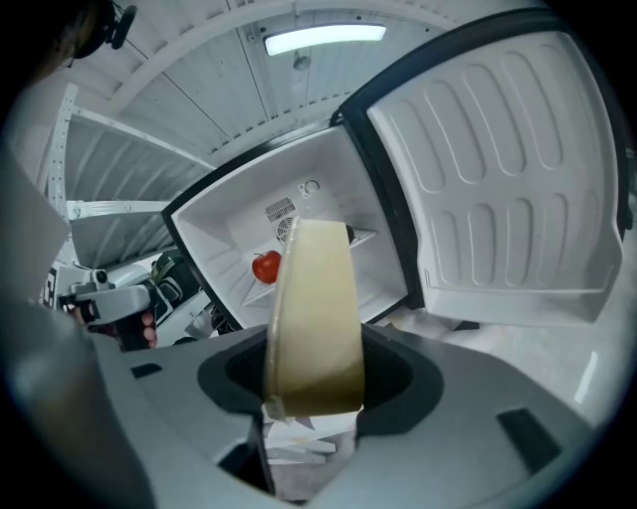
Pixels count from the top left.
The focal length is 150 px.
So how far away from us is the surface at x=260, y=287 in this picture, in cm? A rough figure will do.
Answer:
Roughly 37 cm.
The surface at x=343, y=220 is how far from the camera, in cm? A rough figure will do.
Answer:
Roughly 46 cm.
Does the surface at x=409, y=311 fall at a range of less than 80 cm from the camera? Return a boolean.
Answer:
True
